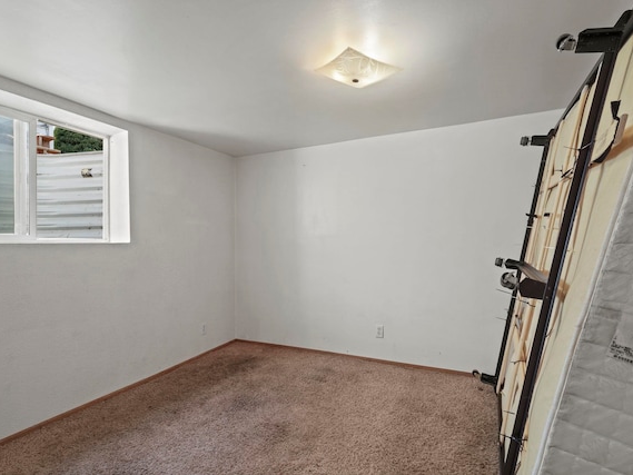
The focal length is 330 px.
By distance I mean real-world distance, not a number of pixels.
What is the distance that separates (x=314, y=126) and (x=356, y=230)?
1.13 metres

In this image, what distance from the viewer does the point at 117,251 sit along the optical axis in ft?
8.83

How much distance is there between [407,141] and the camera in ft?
10.5

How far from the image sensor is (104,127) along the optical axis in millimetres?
2655

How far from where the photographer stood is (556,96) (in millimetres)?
2375

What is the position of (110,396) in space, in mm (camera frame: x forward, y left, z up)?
(2607, 1652, -1275)

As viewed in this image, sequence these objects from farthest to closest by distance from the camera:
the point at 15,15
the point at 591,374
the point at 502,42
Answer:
the point at 502,42, the point at 15,15, the point at 591,374

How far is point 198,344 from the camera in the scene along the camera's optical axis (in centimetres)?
352

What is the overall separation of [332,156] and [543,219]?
6.81ft

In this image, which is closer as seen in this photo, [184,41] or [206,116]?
[184,41]

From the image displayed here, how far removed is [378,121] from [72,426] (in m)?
3.25

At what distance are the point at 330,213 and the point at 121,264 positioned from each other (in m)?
2.04

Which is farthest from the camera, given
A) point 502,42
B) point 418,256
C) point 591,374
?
point 418,256

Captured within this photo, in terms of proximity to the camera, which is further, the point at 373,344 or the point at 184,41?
the point at 373,344

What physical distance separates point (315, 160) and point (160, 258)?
1878 mm

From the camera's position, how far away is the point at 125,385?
2.74 metres

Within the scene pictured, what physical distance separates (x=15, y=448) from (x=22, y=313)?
81 cm

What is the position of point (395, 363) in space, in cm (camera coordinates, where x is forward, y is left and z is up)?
(329, -77, -124)

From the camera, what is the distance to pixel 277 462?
1.86m

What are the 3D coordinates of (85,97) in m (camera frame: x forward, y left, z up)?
(2.27, 1.62, 0.98)

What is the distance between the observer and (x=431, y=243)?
10.3 feet

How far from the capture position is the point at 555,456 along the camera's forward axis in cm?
88
